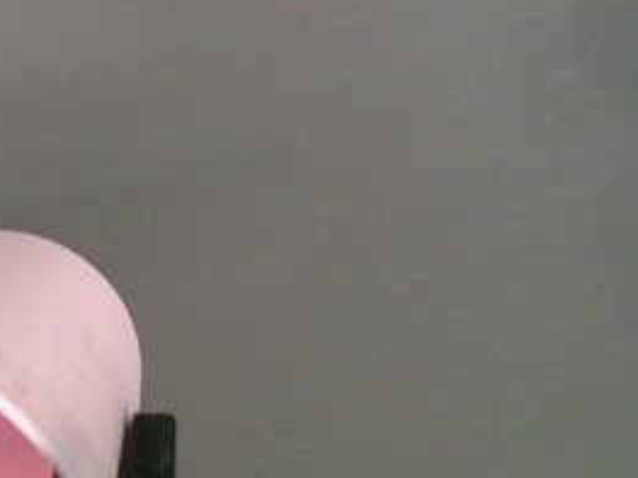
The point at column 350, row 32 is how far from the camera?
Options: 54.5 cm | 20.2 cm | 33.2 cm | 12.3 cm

54.5 cm

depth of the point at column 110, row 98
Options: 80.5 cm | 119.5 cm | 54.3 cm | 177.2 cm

54.3 cm

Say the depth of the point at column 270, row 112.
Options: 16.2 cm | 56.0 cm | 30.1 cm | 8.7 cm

56.0 cm

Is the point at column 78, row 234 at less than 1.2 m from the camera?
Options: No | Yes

Yes

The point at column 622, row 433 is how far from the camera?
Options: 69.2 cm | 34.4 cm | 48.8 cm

69.2 cm

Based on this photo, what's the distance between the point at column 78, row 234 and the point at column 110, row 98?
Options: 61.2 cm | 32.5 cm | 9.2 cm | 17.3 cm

9.2 cm

